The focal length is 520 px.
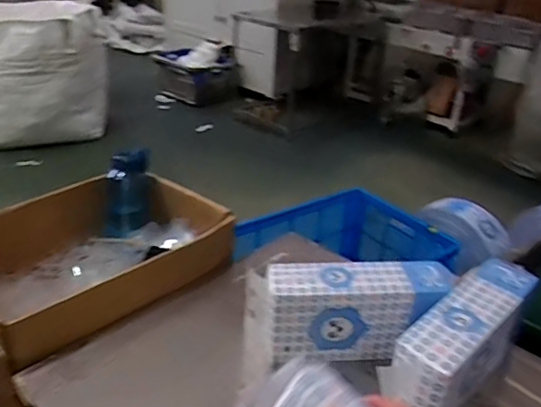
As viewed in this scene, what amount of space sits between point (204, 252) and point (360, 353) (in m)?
0.423

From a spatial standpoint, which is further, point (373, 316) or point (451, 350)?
point (373, 316)

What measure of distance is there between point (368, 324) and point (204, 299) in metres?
0.398

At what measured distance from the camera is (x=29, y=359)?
0.927 metres

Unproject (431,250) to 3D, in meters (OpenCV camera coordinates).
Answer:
(0.764, 0.221, 2.461)

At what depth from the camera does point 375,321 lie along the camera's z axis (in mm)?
952

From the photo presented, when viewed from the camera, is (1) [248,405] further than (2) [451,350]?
No

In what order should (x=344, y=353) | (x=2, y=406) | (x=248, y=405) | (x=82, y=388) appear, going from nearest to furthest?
(x=248, y=405), (x=82, y=388), (x=344, y=353), (x=2, y=406)

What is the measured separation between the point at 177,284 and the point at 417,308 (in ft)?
1.678

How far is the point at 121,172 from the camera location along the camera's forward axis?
1.445m

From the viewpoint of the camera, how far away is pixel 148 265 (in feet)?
3.601

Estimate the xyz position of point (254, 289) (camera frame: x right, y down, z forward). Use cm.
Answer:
(-3.0, 16.3, 97.9)

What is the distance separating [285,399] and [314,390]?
3.9 cm

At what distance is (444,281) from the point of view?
0.975 m

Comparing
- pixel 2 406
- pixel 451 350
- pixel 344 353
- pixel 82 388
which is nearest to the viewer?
pixel 451 350

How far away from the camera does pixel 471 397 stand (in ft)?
2.950

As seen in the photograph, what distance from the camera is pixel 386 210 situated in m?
2.695

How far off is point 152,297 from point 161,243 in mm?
370

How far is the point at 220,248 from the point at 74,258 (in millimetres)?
409

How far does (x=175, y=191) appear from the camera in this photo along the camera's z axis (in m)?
1.369

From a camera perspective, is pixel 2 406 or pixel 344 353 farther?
pixel 2 406

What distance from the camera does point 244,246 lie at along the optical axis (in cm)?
228.6

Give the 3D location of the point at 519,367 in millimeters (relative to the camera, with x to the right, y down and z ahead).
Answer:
(491, 323, 1024)
